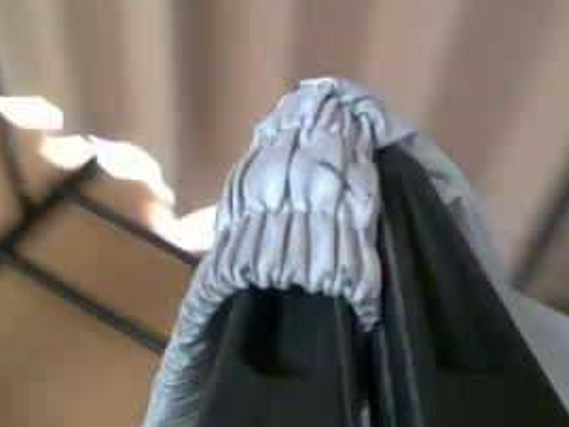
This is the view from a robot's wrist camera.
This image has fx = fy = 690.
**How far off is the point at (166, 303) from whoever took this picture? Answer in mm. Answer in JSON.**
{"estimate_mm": 1048}

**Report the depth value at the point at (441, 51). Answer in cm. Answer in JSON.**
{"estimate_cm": 74.8}

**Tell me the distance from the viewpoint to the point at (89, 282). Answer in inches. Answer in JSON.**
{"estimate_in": 41.8}

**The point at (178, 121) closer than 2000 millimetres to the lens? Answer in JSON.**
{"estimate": true}

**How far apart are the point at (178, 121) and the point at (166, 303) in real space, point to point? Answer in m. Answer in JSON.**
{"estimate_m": 0.275}

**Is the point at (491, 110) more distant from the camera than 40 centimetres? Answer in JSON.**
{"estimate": true}

